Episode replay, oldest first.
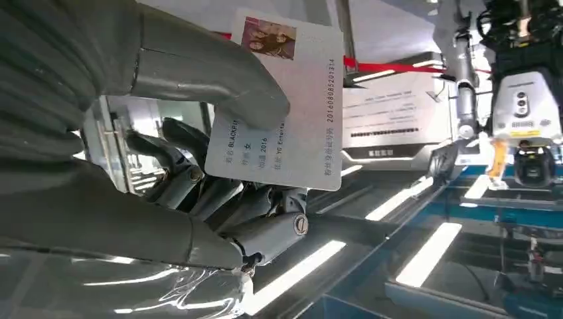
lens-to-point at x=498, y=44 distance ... 1.5 m
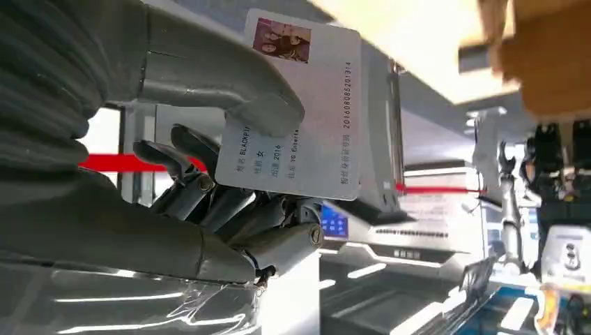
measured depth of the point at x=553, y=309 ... 1.6 m
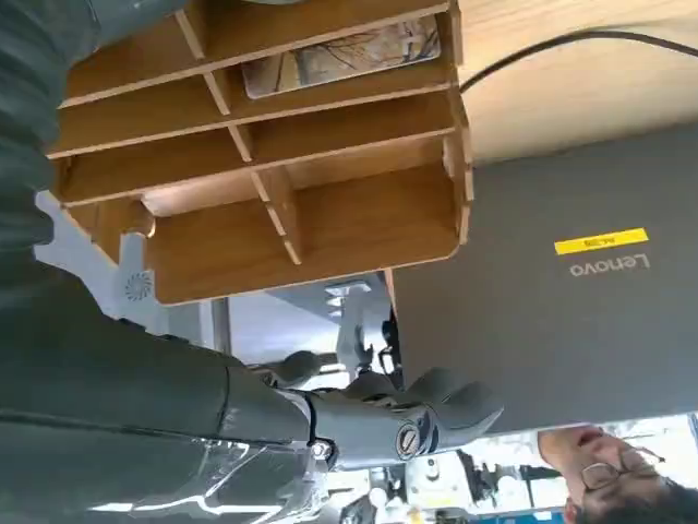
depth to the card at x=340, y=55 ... 0.2 m
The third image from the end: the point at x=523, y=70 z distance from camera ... 1.5 m
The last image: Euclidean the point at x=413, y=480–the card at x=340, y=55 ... 2.1 m
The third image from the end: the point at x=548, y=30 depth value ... 1.4 m
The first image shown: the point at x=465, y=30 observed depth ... 1.7 m
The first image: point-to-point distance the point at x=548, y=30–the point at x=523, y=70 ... 0.2 m
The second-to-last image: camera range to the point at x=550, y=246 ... 1.6 m
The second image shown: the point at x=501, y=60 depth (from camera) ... 0.2 m
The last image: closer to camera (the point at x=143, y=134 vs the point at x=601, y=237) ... the point at x=143, y=134
